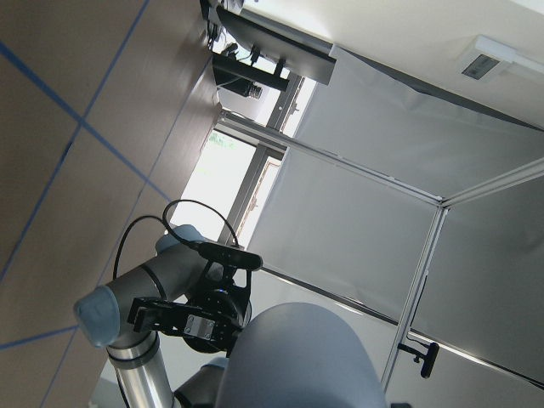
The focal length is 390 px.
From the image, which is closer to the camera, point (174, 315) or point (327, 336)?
point (327, 336)

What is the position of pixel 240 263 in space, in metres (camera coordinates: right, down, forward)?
(-0.043, 0.078, 0.534)

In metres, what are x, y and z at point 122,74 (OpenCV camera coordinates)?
(-0.272, -0.240, 0.720)

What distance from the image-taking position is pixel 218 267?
0.567 meters

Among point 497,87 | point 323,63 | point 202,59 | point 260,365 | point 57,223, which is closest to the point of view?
point 260,365

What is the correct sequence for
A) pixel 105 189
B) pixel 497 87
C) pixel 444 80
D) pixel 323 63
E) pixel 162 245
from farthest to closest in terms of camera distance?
pixel 444 80 > pixel 497 87 > pixel 323 63 > pixel 105 189 > pixel 162 245

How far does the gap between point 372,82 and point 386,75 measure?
121 mm

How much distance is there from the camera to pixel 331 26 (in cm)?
280.1

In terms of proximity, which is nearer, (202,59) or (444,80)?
(202,59)

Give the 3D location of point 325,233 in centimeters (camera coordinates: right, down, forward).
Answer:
(36.8, 19.2, 273.7)

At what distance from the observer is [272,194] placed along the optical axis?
2755 mm

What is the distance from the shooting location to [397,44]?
2.697 meters

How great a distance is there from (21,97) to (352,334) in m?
0.527

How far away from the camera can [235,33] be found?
1.094 m

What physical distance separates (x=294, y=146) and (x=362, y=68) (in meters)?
1.822

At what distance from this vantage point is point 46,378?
2.998 ft

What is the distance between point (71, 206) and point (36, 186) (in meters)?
0.132

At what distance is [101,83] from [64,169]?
0.519 ft

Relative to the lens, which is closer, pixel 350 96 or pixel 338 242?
pixel 338 242

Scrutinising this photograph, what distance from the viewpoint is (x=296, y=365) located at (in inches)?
5.37

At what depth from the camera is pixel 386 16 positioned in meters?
2.460

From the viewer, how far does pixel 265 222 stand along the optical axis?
8.955 ft

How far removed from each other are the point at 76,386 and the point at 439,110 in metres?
2.896
